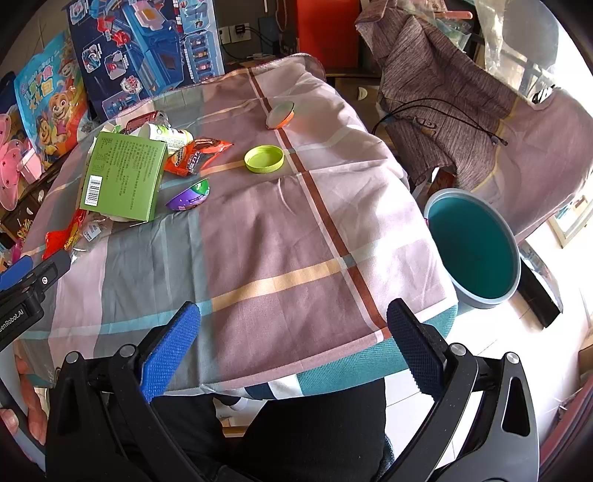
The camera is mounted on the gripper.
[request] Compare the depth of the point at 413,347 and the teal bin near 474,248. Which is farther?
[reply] the teal bin near 474,248
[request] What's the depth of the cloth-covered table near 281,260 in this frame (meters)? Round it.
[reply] approx. 0.23 m
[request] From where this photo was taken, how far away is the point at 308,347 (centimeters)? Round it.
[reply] approx. 17 cm
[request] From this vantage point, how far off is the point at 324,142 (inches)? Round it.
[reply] approx. 13 in
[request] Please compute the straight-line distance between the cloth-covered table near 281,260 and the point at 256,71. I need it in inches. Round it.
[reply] approx. 21 in
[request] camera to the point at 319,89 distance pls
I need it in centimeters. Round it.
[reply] approx. 37 cm
